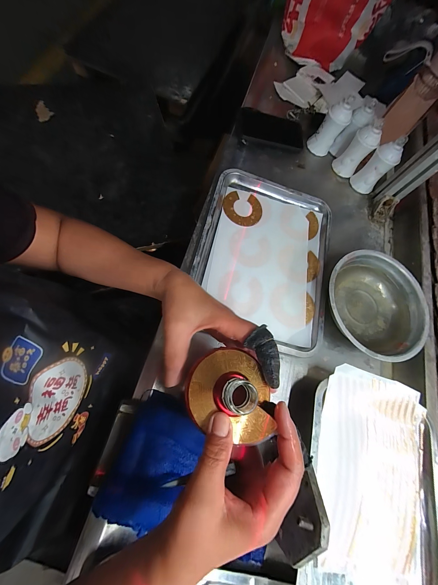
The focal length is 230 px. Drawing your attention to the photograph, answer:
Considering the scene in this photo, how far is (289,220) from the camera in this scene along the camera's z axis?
0.484m

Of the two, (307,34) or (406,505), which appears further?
(307,34)

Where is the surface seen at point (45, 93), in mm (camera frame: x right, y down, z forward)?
(-533, -609, 694)

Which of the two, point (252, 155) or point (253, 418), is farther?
point (252, 155)

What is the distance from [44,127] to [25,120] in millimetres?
68

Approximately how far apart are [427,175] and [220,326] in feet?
1.827

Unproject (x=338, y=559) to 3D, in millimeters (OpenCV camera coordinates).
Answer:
(150, 336, 285)

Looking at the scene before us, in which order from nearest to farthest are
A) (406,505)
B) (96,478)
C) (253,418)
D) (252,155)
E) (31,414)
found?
(253,418) < (31,414) < (96,478) < (406,505) < (252,155)

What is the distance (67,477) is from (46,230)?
344 millimetres

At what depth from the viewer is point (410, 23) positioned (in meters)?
0.746

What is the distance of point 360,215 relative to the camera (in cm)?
54.4

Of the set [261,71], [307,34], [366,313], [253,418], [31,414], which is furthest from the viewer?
[261,71]

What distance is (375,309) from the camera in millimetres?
456

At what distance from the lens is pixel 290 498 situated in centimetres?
15.9

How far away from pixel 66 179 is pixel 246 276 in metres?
0.574

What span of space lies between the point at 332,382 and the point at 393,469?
14.9cm

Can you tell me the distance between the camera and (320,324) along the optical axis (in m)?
0.409

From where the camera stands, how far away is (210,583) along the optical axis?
281 mm

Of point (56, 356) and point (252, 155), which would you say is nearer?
point (56, 356)

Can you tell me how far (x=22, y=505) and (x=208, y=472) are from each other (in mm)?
195

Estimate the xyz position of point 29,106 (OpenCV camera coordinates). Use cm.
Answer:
(-56.6, -55.6, 67.6)

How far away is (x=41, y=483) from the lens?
23.4 centimetres

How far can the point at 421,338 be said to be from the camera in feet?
1.321
